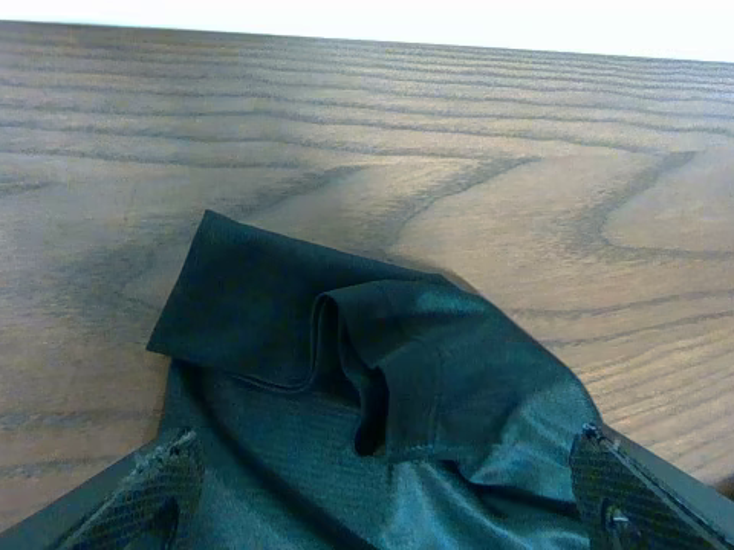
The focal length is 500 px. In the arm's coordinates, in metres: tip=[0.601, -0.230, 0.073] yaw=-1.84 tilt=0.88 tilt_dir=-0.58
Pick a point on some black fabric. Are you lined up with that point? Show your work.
Black fabric: pixel (387, 414)
Spot straight below the gripper: (306, 457)
Error right in the image ≈ 0.017 m
Error up in the image ≈ 0.012 m
Image right, in the arm's axes = (cos(yaw), sin(yaw)) = (cos(-1.84), sin(-1.84)) = (-0.266, -0.964)
Image up, in the arm's axes = (-sin(yaw), cos(yaw)) = (0.964, -0.266)
Move = error right * image right + error up * image up = 0.017 * (-0.266, -0.964) + 0.012 * (0.964, -0.266) = (0.007, -0.020) m
Goal = tip + move = (0.601, -0.230) + (0.007, -0.020) = (0.608, -0.250) m
Length of the move = sqrt(0.007^2 + (-0.020)^2) = 0.021 m
Lined up (within 0.02 m)? 0.021 >= 0.02, so no
